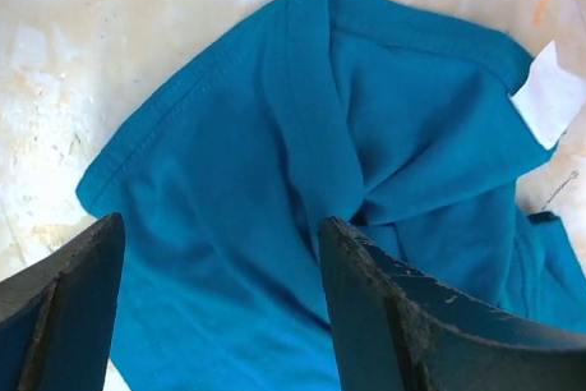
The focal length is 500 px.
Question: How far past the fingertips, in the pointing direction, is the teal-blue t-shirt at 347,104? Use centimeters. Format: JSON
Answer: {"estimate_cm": 4.3}

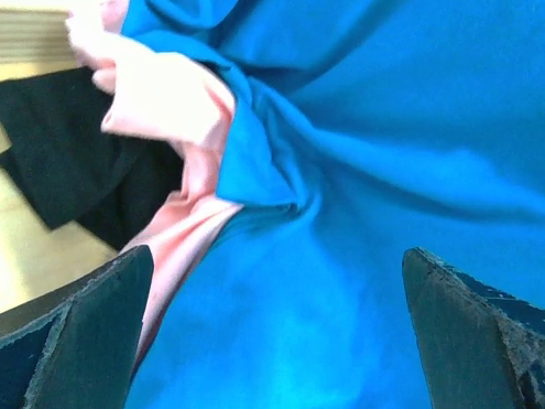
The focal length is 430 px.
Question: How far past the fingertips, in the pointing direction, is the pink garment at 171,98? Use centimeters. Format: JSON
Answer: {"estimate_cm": 6.8}

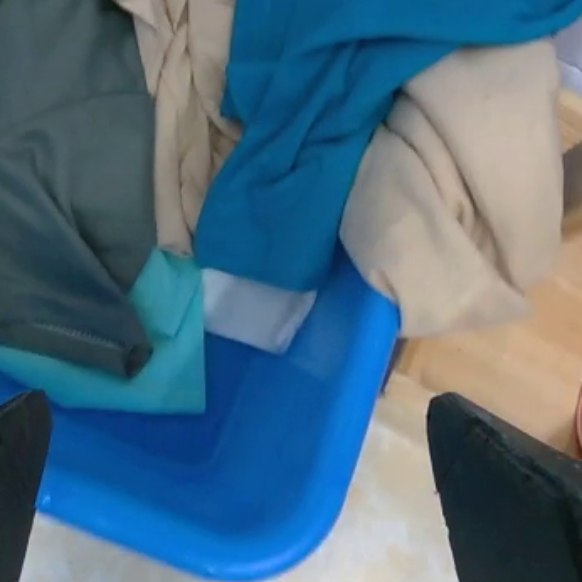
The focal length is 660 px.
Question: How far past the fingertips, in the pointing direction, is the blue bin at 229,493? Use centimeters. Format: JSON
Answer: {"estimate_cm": 5.2}

